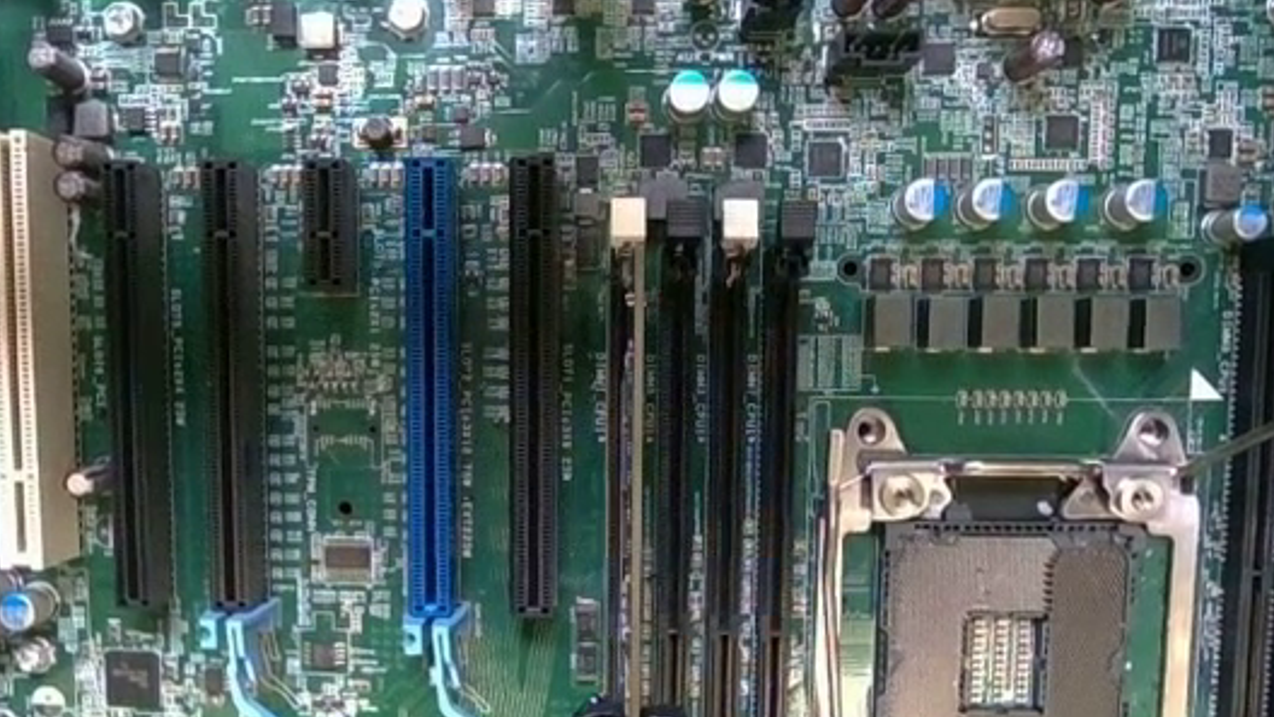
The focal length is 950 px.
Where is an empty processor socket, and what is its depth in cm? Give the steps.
Location: (1007, 648)
Edge pixels: (884, 655), (1120, 665)
Span in pixels = √((1120 − 884)² + (665 − 655)²) = 236 px
Real span ≈ 4.7 cm
Depth = focal length × real span / span in pixels = 950 × 4.7 / 236 = 18.9 cm
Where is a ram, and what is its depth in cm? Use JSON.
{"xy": [635, 464], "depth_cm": 19.0}
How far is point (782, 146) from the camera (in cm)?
18.8
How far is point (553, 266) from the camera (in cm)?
18.9
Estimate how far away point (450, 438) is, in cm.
19.2
